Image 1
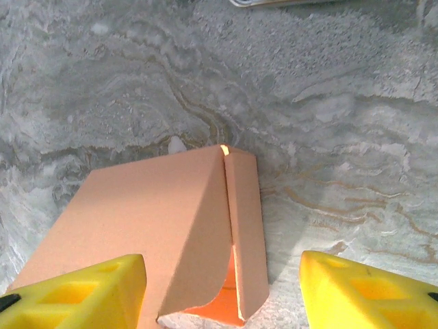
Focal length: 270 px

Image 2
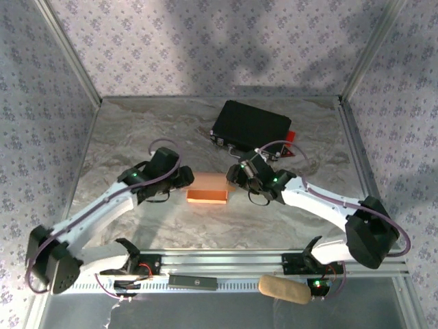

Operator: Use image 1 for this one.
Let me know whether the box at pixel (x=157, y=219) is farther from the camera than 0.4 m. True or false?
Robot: False.
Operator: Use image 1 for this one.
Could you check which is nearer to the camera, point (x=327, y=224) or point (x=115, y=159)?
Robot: It's point (x=327, y=224).
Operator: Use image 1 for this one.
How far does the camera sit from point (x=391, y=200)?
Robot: I'd say 0.153 m.
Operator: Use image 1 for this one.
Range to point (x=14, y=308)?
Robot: 0.060 m or so.
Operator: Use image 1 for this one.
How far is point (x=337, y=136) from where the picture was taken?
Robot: Looks like 0.169 m.
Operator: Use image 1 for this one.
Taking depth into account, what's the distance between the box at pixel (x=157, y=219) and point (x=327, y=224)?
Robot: That's roughly 0.107 m.
